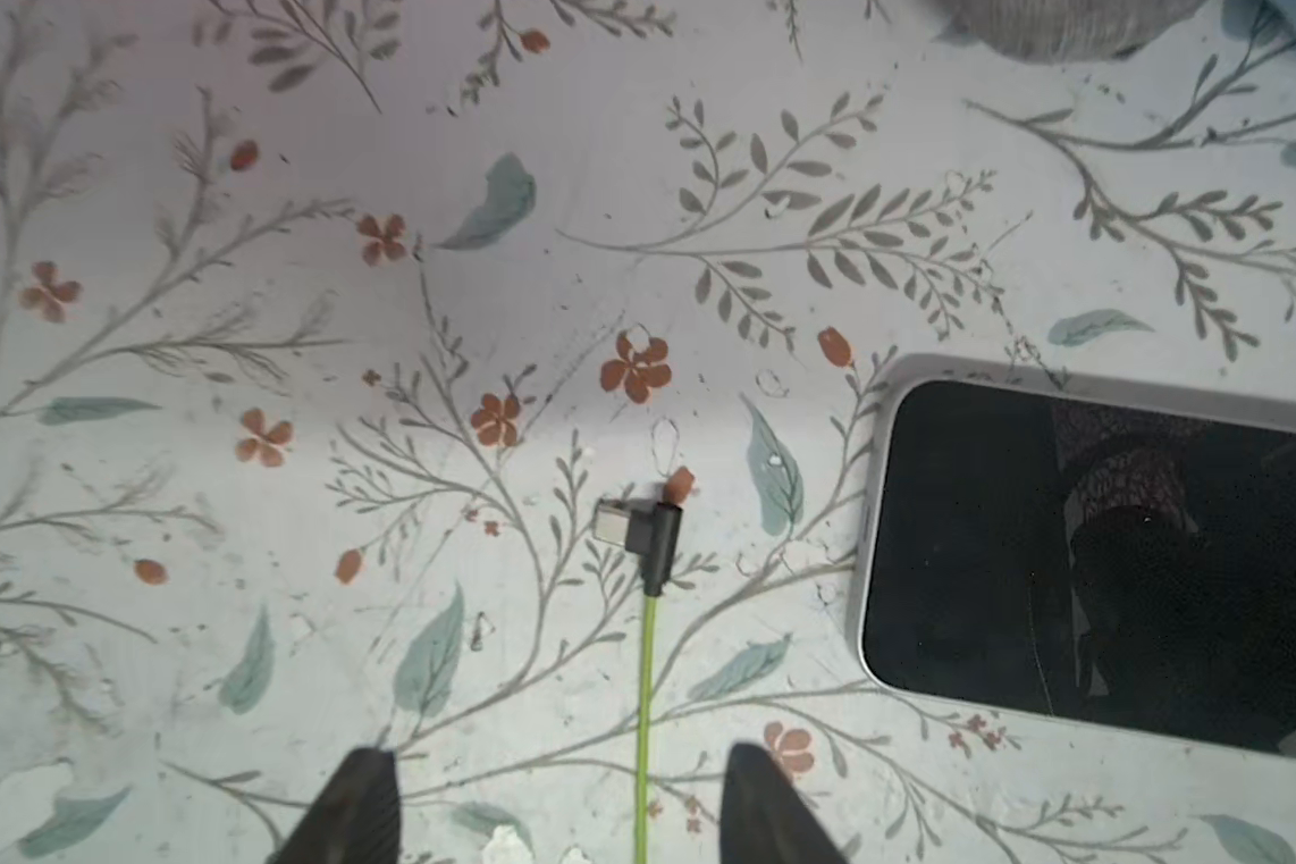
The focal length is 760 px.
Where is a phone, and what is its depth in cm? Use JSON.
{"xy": [1151, 570], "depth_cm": 17.4}
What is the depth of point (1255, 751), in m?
0.175
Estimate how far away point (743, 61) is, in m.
0.177
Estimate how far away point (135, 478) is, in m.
0.184
